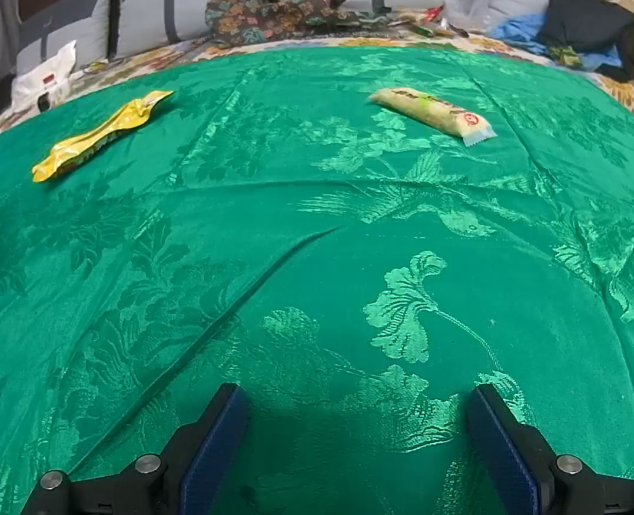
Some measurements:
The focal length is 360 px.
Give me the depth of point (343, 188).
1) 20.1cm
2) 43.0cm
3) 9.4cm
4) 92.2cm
1
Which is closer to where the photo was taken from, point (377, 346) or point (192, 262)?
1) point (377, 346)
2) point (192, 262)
1
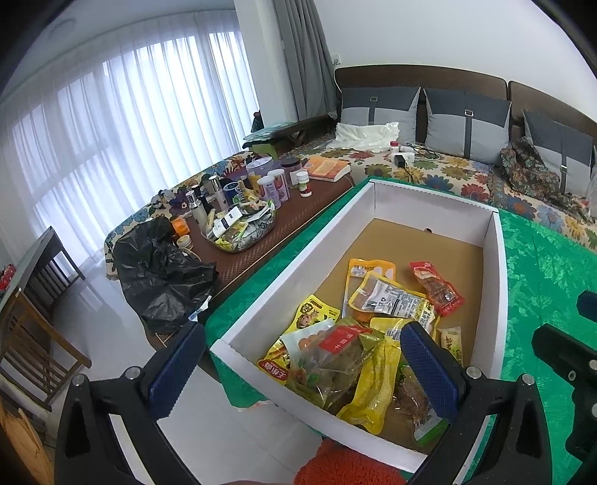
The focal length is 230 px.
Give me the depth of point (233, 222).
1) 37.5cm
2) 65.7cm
2
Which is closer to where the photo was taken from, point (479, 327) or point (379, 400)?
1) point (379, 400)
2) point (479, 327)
1
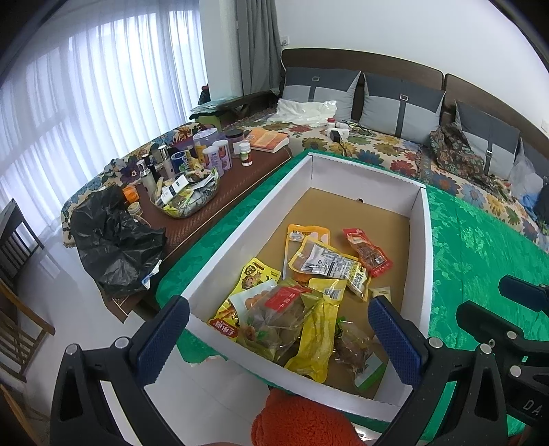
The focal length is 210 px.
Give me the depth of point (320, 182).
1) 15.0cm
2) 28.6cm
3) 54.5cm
3
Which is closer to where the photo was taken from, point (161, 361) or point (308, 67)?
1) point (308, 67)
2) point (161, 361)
2
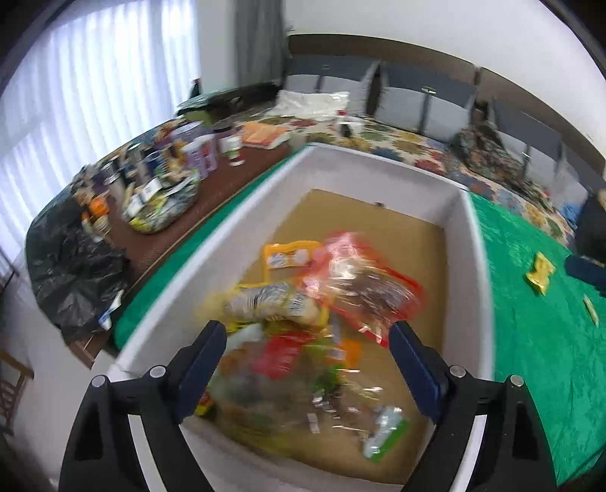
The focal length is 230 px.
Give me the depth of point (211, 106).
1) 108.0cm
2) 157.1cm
1
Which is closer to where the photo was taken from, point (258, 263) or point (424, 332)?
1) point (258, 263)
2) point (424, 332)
2
